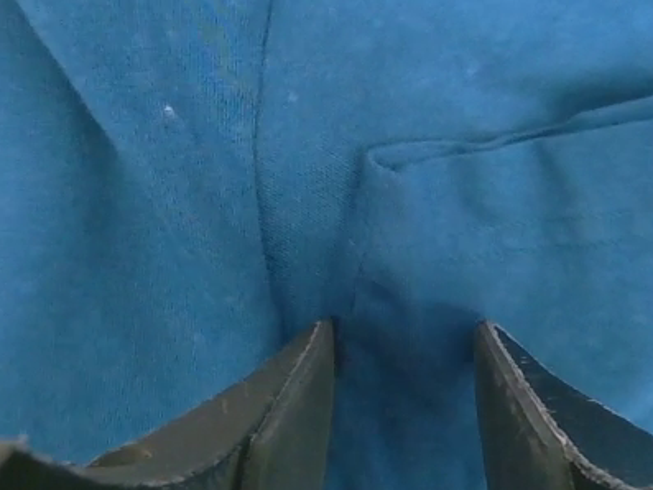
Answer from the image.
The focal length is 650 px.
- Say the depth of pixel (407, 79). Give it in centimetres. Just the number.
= 14.1
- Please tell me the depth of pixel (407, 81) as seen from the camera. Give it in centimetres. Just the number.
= 14.1
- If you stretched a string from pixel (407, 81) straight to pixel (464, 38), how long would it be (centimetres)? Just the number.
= 1.6
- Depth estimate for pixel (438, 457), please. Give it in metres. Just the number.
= 0.153
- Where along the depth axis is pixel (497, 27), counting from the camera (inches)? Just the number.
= 5.5
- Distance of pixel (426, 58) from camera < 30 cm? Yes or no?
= yes
